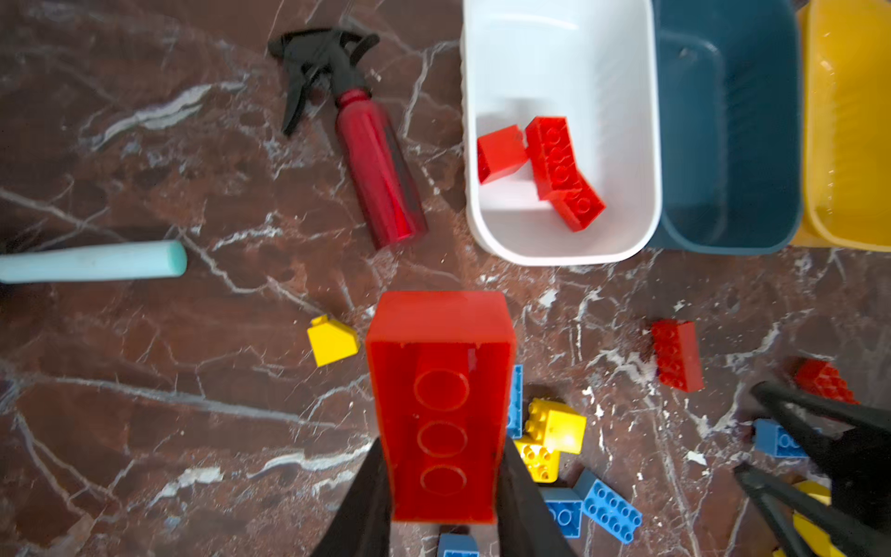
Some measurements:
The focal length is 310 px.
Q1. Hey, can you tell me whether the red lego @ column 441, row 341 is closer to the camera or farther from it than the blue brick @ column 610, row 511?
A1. closer

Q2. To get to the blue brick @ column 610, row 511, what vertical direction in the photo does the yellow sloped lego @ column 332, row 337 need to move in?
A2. down

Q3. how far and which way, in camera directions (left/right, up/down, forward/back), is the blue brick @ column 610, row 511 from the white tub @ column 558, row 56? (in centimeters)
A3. 4.6 to the right, 42.1 down and 1.4 back

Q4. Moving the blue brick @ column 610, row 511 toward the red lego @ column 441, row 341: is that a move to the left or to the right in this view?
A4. left

